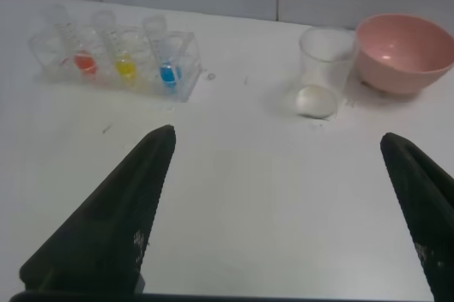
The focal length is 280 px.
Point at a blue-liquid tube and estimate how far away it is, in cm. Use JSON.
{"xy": [154, 23], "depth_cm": 35.7}
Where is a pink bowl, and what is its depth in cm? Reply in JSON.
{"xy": [408, 53], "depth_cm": 46.4}
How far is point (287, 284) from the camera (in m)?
0.291
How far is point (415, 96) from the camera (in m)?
0.444
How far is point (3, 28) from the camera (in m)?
0.569
